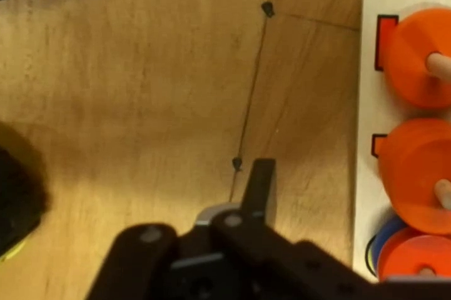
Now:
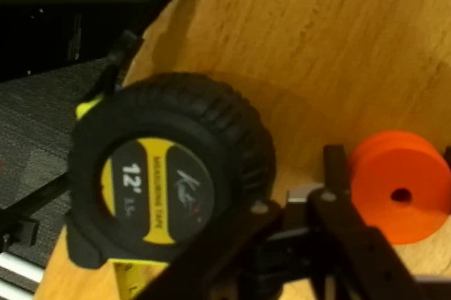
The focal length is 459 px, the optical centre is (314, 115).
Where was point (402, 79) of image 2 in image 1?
[119, 90]
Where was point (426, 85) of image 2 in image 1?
[141, 89]
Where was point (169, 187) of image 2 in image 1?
out of view
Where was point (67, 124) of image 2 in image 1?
hidden
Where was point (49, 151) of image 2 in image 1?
hidden
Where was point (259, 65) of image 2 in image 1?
[4, 109]
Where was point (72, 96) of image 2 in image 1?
hidden
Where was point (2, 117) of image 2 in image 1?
hidden
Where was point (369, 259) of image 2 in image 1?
on the gripper
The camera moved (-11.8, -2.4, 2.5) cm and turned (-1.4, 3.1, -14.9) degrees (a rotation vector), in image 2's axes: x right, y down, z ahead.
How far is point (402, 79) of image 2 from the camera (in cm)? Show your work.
In image 1: (119, 90)
Lens distortion: small
Without the rotation = (119, 90) rotated by (1.4, -3.1, 14.9) degrees = (104, 24)
Shift in x = 104 - 402 = -298 px
Pixels from centre = 104 - 314 = -210 px
Depth = (focal length * move right - pixels from centre * move ahead) / shift = (459 * (-11.8) - (-210) * 2.5) / (-298) = (-5416.2 - (-525)) / (-298) = -4891.2 / (-298) = 16.4 cm
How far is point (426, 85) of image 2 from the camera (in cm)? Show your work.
In image 1: (141, 89)
Lens distortion: small
Without the rotation = (141, 89) rotated by (1.4, -3.1, 14.9) degrees = (126, 29)
Shift in x = 126 - 426 = -300 px
Pixels from centre = 126 - 314 = -188 px
Depth = (focal length * move right - pixels from centre * move ahead) / shift = (459 * (-11.8) - (-188) * 2.5) / (-300) = (-5416.2 - (-470)) / (-300) = -4946.2 / (-300) = 16.5 cm
